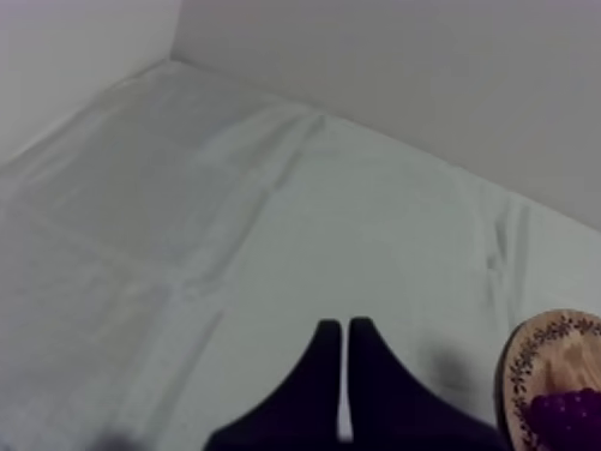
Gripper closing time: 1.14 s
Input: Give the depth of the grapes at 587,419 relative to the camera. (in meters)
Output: about 0.29 metres
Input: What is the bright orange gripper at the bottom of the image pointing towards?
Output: The gripper is black, not orange.
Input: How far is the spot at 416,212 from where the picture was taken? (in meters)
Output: about 0.54 metres
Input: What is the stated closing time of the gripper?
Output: 1.14 s
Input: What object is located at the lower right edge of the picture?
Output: It is a round dish with a dark patterned rim, holding something purple and lumpy.
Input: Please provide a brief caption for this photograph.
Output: Gripper over a creased pale cloth
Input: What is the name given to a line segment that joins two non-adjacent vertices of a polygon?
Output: Such a line segment is called a diagonal.
